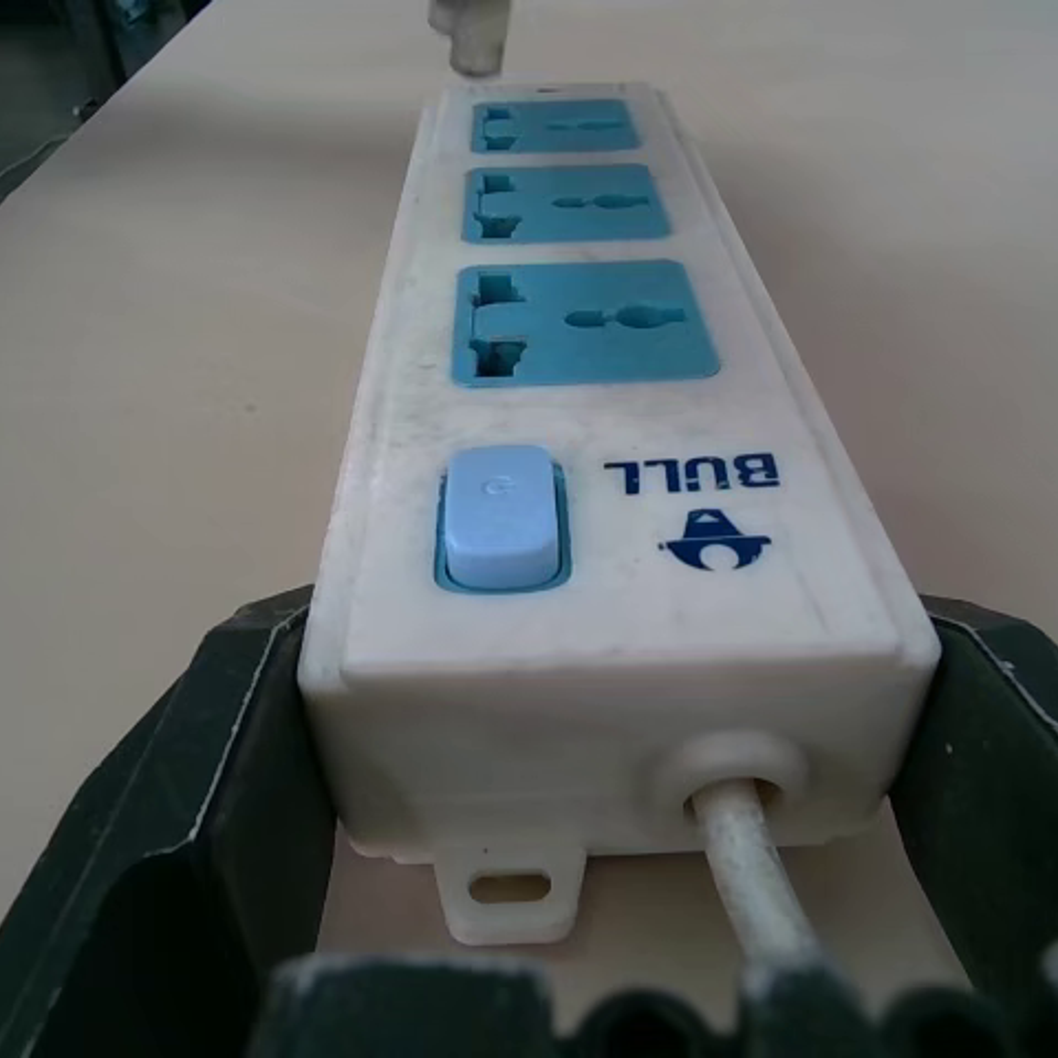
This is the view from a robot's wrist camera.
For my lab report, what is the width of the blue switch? about 1.0 centimeters
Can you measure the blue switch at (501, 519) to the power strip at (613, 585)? about 1.2 centimeters
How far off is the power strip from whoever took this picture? about 7.7 centimeters
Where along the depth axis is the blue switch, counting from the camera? about 7.9 centimeters
